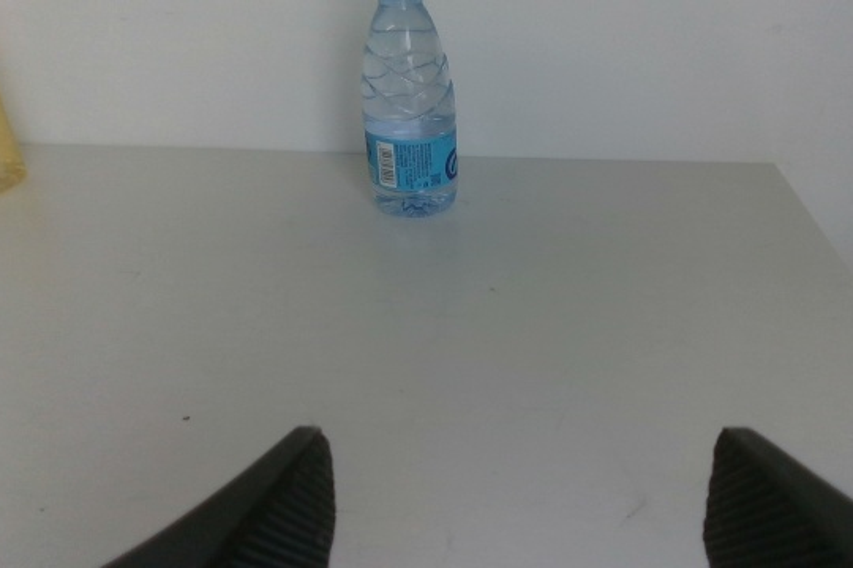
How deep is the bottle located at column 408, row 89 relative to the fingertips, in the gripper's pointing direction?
0.402 m
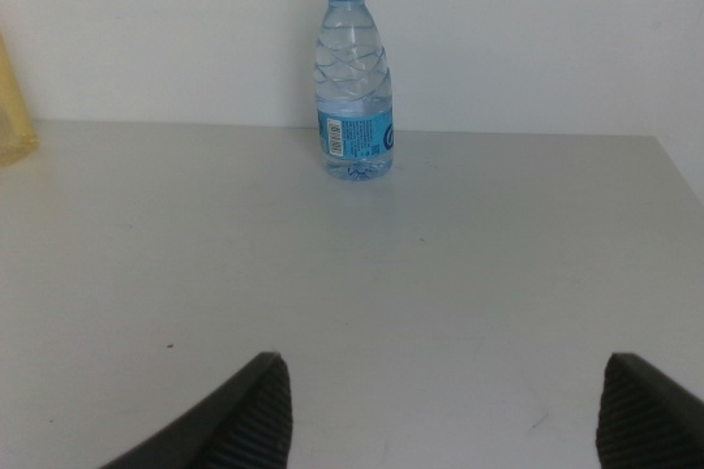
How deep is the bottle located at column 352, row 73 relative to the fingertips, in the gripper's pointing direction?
0.403 m
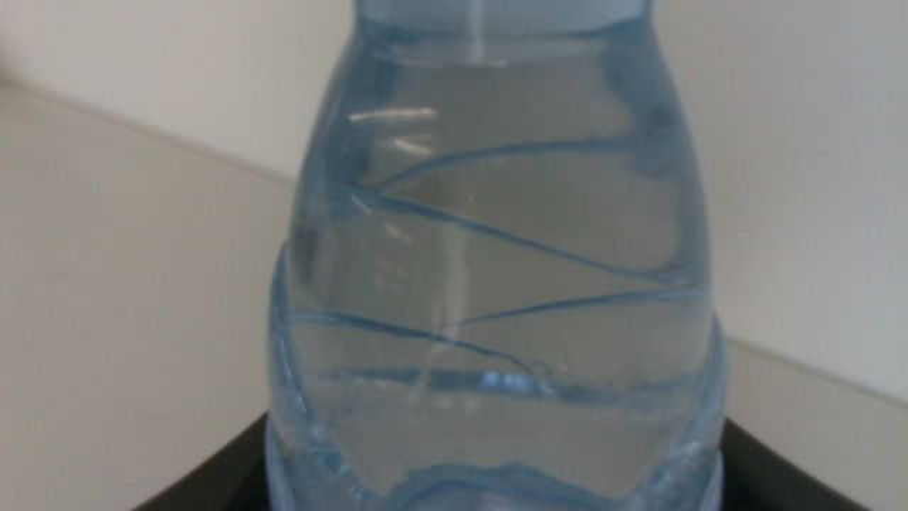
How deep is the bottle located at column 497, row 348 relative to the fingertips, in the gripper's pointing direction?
0.121 m
